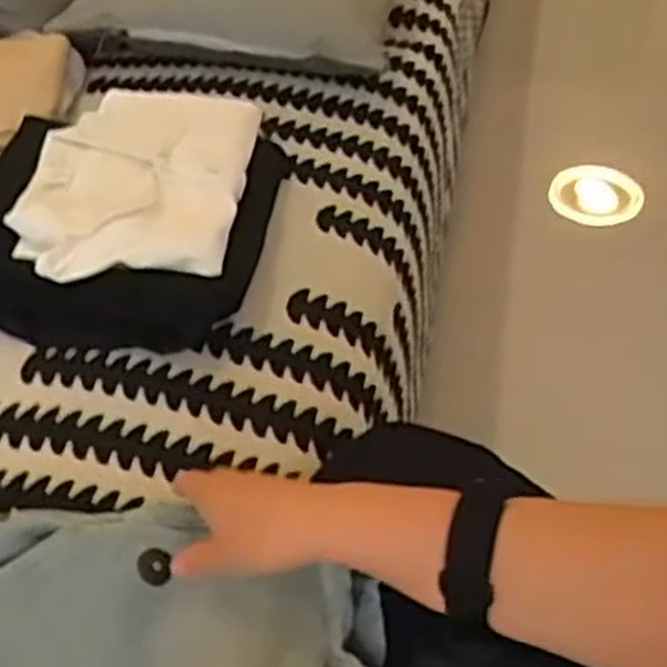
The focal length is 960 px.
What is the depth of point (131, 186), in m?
0.838
